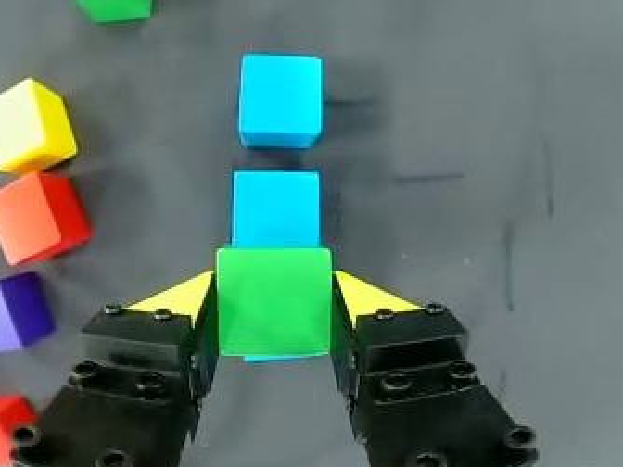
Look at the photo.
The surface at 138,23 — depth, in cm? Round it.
15 centimetres
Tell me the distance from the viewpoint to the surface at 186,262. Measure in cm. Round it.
16 centimetres
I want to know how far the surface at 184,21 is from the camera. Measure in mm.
154 millimetres
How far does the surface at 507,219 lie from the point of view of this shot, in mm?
180 millimetres
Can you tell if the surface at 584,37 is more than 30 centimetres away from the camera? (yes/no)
no
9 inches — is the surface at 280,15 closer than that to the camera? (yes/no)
yes
